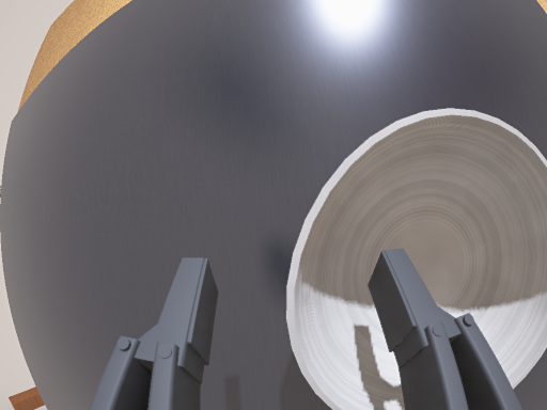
Q1. Going 6 centimeters along the direction the fingers point: short of the bowl at (451, 233) still?
1. Yes
2. No
A1. 2

Q2. Going 6 centimeters along the direction the fingers point: short of the surface at (167, 144) still?
1. No
2. Yes
A2. 2

Q3. Going 10 centimeters along the direction the fingers point: short of the surface at (354, 6) still?
1. No
2. Yes
A3. 2

Q4. Going 7 centimeters along the direction the fingers point: short of the surface at (332, 21) still?
1. Yes
2. No
A4. 1

Q5. Relative to the gripper, how far over to the left or right is the bowl at (451, 233)?
1. right 10.3 centimeters
2. left 10.3 centimeters
A5. 1

Q6. To get my fingers lined up with the surface at (332, 21), which way and how far do I move sideways?
1. left 4.3 centimeters
2. right 4.3 centimeters
A6. 2

Q7. What lateral offset do the fingertips have to make up to be aligned with the surface at (354, 6)?
1. right 6.4 centimeters
2. left 6.4 centimeters
A7. 1

